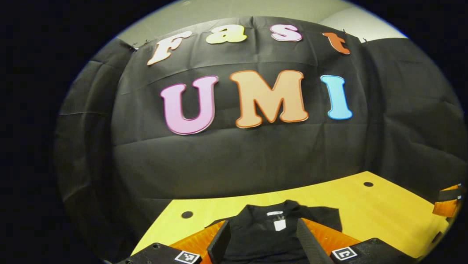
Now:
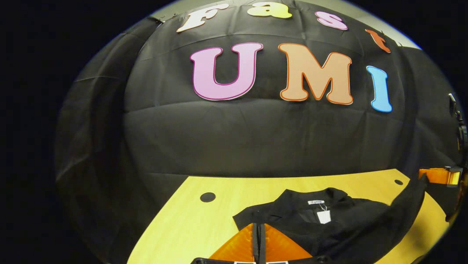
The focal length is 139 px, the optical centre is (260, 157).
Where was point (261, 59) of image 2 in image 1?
[218, 91]
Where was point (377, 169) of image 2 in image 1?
[346, 175]
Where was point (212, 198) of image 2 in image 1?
[190, 215]
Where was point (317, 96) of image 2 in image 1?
[271, 119]
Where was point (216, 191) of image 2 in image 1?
[194, 209]
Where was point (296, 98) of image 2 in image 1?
[251, 124]
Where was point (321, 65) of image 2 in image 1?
[271, 88]
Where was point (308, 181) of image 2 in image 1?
[272, 196]
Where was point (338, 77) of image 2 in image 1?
[290, 95]
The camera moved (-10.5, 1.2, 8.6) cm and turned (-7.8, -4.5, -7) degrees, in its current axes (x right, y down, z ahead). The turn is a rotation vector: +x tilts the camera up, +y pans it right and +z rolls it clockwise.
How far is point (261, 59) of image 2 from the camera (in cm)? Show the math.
In image 1: (218, 91)
Lens distortion: too large to triangulate
Estimated depth ≈ 40.7 cm
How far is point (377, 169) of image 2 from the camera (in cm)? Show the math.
In image 1: (346, 175)
Lens distortion: too large to triangulate
Estimated depth ≈ 56.9 cm
